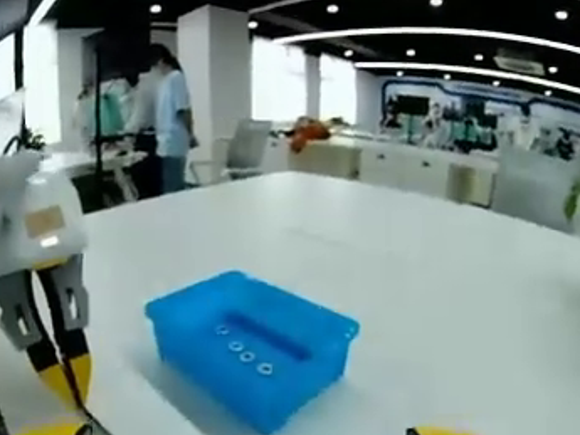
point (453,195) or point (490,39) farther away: Point (490,39).
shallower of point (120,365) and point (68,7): Point (120,365).
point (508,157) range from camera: 1.43 metres.
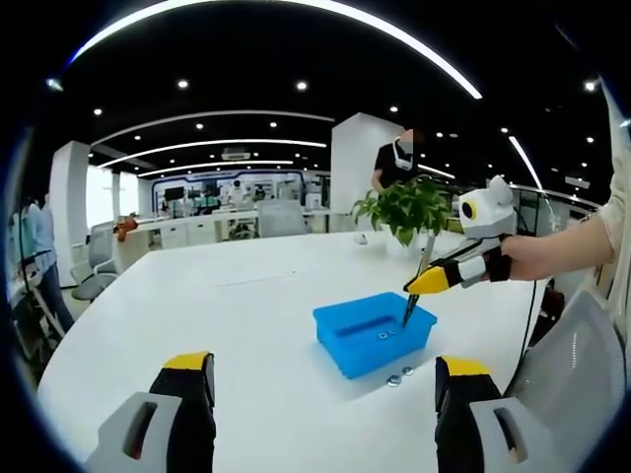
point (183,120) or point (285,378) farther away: Point (183,120).
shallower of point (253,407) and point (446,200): Point (253,407).
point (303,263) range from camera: 0.71 metres.
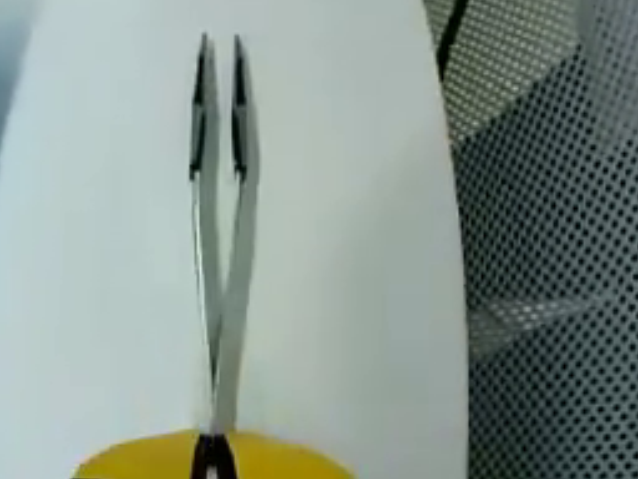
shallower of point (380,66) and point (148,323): Point (148,323).
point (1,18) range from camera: 0.14 metres.
